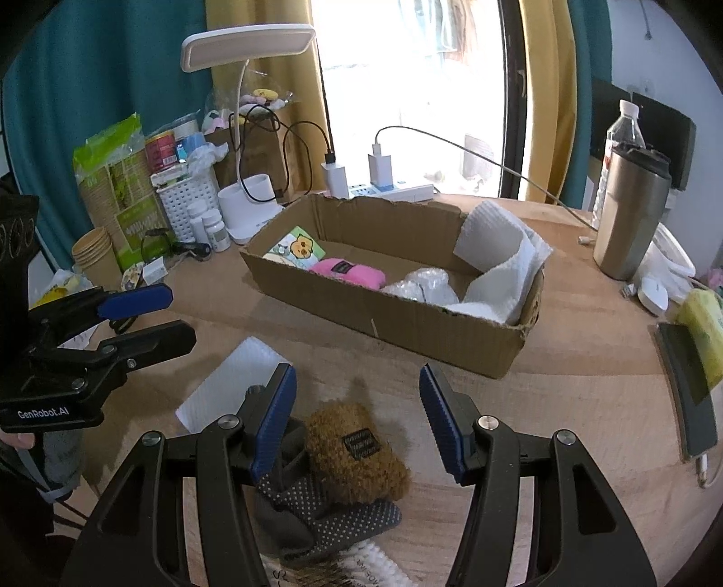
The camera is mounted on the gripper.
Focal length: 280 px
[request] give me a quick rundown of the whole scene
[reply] A wooden table by a bright window holds an open cardboard container with a few items in it, and some soft objects and a white cloth lie in front of it. A desk lamp, chargers and packaged goods are at the back left, with a steel tumbler and a plastic bottle on the right. Black gripper jaws are visible at the bottom and left of the frame.
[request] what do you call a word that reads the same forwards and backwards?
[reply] It's called a palindrome.
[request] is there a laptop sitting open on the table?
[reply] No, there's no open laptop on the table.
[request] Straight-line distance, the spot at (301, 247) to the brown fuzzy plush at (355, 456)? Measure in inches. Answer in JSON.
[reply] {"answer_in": 8.6}
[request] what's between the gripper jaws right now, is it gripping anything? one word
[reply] Nothing
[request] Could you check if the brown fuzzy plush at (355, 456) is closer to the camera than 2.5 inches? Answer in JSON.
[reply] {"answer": false}
